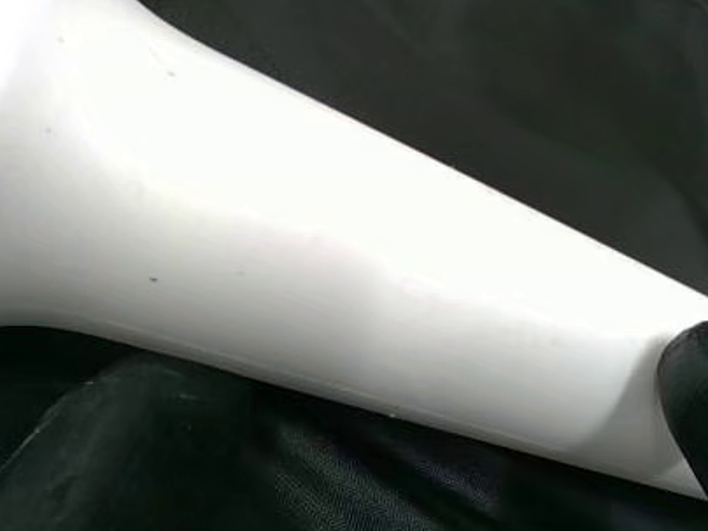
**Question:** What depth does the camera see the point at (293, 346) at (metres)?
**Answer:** around 0.084 m

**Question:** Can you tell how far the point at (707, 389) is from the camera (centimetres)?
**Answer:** around 8.0 cm

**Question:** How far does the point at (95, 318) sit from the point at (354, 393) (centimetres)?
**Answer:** around 3.3 cm

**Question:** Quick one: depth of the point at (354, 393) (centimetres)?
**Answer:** around 9.1 cm

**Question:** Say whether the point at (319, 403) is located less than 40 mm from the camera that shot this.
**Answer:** no

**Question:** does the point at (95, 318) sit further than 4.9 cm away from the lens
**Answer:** yes

